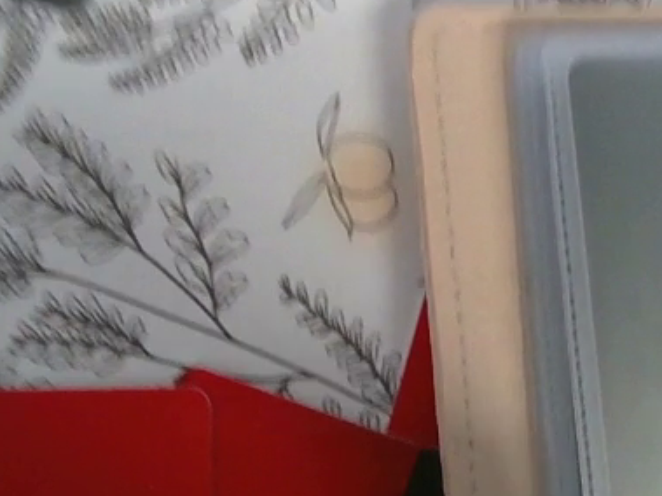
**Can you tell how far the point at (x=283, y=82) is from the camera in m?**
~0.111 meters

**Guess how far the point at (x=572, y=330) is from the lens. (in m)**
~0.104 meters

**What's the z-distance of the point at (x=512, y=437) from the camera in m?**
~0.106 meters

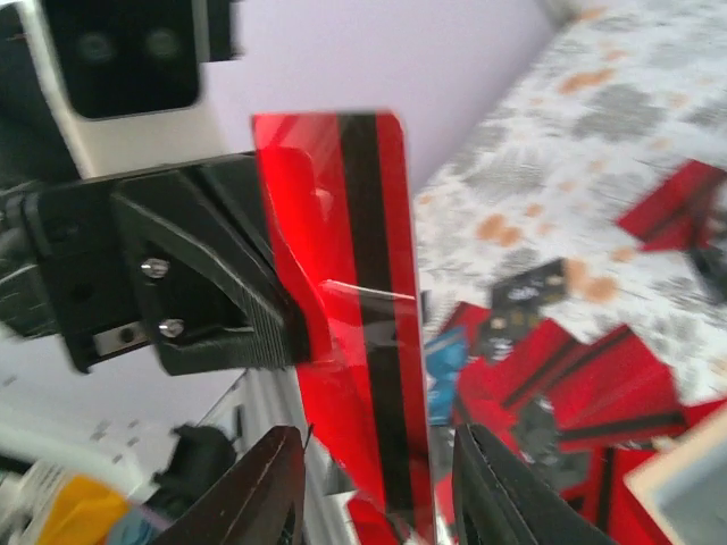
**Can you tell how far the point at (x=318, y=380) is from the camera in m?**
~0.117 meters

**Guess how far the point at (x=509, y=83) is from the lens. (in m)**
~0.786 meters

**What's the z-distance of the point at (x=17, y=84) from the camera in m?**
~0.198 meters

